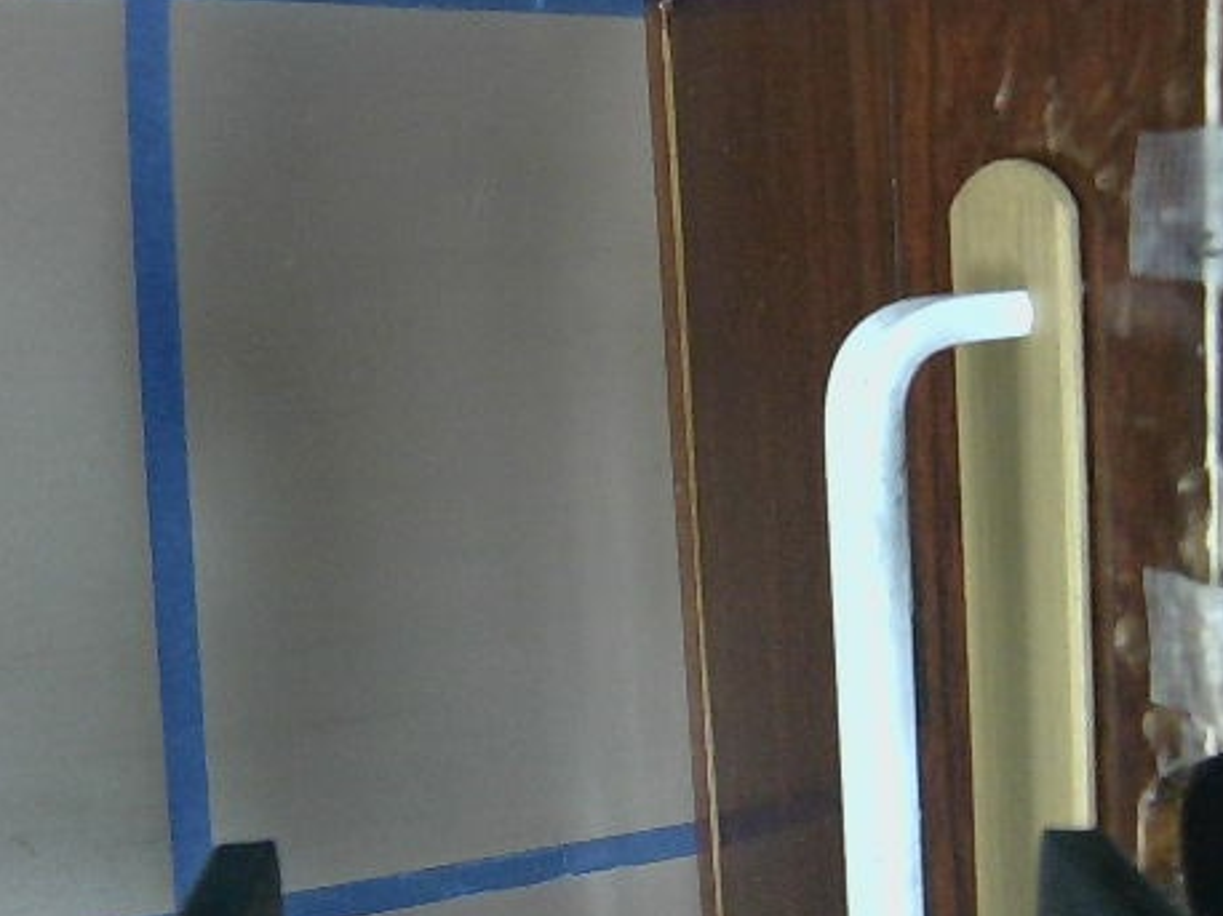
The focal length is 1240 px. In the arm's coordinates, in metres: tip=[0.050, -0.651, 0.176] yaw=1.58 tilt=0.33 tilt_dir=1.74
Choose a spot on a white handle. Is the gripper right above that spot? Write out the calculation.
White handle: at (882, 353)
Going straight down, the gripper lands at: (390, 601)
Gap right in the picture ≈ 0.050 m
Gap up in the picture ≈ 0.065 m
Picture right, in the arm's axes = (cos(yaw), sin(yaw)) = (cos(1.58), sin(1.58)) = (-0.009, 1.000)
Picture up, in the arm's axes = (-sin(yaw), cos(yaw)) = (-1.000, -0.009)
Move = gap right * picture right + gap up * picture up = 0.050 * (-0.009, 1.000) + 0.065 * (-1.000, -0.009) = (-0.065, 0.049) m
New position = tip + move = (0.050, -0.651) + (-0.065, 0.049) = (-0.015, -0.602) m
Length of the move = sqrt((-0.065)^2 + 0.049^2) = 0.081 m
Lined up (within 0.02 m)? 0.081 >= 0.02, so no
